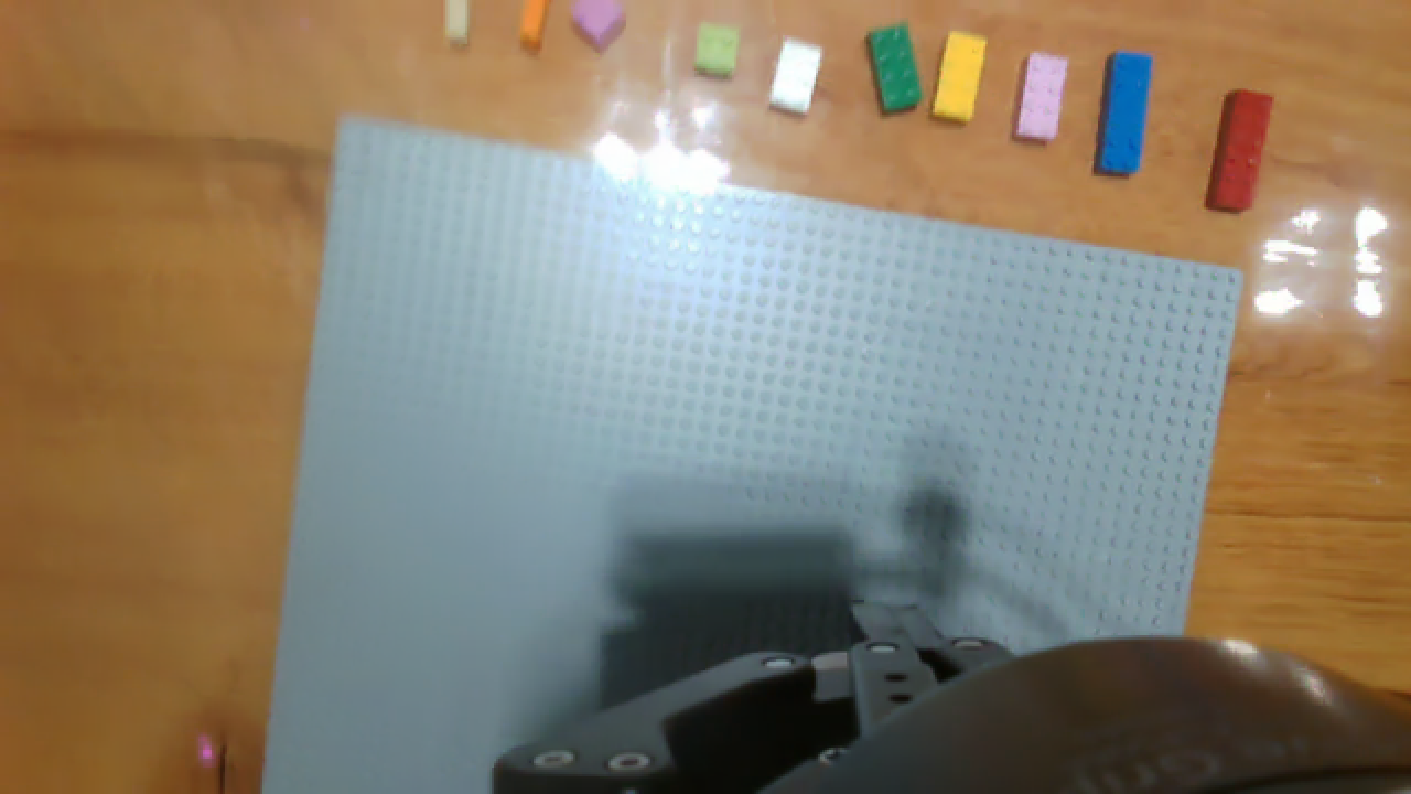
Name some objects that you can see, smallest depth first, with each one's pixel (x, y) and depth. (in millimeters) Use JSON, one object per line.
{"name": "lime green lego brick", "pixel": [717, 45], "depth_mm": 405}
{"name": "white lego brick", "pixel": [796, 71], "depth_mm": 407}
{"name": "dark green lego brick", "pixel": [891, 49], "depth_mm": 408}
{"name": "yellow lego brick", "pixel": [964, 54], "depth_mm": 409}
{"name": "pink lego brick", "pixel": [1039, 115], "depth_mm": 414}
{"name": "blue lego brick", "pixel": [1127, 82], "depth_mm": 414}
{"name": "gray lego baseplate", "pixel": [530, 365], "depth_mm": 415}
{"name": "red lego brick", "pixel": [1246, 113], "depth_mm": 418}

